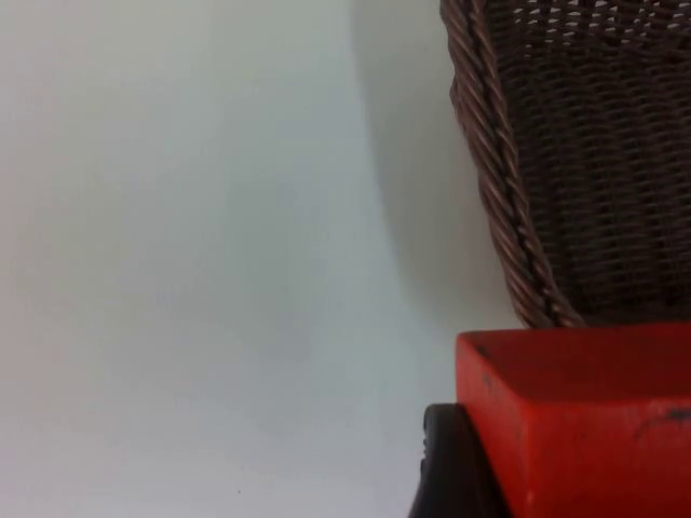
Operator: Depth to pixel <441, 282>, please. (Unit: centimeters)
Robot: About 30.8cm
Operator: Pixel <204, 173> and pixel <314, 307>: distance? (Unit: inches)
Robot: About 3.1in
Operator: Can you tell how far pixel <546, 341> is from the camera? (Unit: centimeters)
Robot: About 11.3cm
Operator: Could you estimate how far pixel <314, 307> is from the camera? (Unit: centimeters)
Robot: About 29.3cm
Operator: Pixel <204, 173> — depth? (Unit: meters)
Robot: About 0.301m
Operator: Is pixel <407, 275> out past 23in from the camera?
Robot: No
